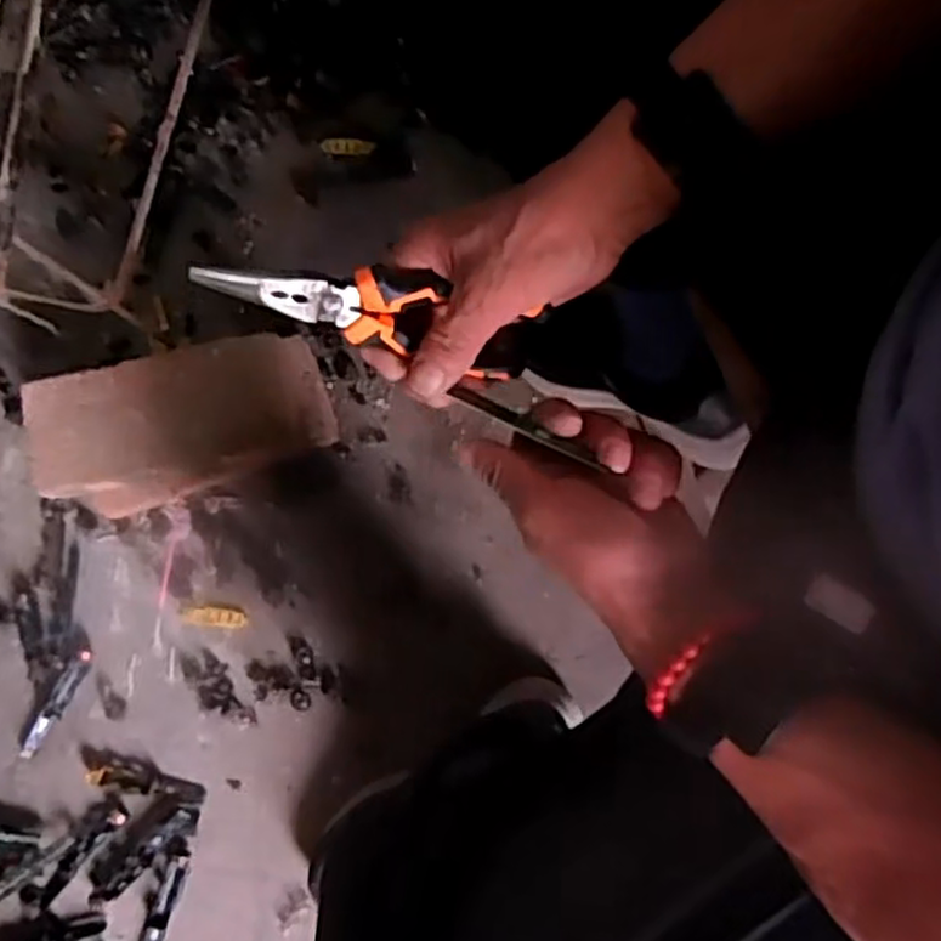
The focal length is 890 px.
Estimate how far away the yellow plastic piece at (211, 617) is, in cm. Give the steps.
Opposite edges: (182, 612), (248, 620)
Physical size ≈ 6.2 cm
Size in the image = √((248 − 182)² + (620 − 612)²) = 66 px
Distance = focal length × physical size ÷ size in the image = 890 × 6.2 ÷ 66 = 83.6 cm
